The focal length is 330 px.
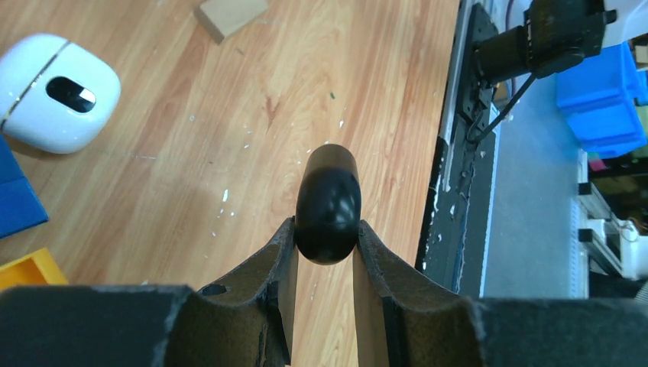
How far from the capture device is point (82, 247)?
0.560 ft

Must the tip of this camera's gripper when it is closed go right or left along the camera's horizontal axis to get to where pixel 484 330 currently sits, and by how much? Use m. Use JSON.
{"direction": "right", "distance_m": 0.017}

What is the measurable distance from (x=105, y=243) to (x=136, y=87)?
0.091m

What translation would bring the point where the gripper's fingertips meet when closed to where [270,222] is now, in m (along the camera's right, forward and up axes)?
(-0.042, 0.092, -0.009)

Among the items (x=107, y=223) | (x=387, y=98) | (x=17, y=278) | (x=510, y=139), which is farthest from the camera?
(x=510, y=139)

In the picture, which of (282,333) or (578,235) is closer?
(282,333)

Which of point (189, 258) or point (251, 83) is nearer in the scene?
point (189, 258)

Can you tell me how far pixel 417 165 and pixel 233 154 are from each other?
21.1 cm

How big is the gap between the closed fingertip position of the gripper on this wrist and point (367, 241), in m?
0.036

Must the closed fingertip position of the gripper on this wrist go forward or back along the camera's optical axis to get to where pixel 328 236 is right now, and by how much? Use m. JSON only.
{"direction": "back", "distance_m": 0.037}

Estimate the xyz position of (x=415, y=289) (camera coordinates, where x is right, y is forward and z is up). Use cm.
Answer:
(2.0, 7.8, -2.4)

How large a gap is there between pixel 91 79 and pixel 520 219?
1.831 feet

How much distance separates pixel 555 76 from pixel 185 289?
2.897ft

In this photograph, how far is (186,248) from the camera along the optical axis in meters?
0.203

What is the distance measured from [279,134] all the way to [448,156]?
24.1 centimetres

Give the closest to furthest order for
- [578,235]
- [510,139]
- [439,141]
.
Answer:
[439,141] < [510,139] < [578,235]

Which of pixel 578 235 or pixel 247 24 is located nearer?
pixel 247 24

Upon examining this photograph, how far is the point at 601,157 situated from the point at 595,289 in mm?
314

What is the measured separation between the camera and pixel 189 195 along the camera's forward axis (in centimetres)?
20.8

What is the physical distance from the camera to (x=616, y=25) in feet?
1.124

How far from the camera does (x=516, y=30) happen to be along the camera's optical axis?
0.418 meters

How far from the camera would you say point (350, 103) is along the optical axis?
1.007 feet

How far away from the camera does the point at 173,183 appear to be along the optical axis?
0.662 ft

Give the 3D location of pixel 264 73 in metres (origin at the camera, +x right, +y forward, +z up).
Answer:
(-0.050, 0.252, 0.086)

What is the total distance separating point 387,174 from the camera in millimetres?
328

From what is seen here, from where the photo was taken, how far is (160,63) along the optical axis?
20.4cm

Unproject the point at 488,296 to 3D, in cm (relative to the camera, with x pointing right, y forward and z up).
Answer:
(20.7, 42.9, -14.4)
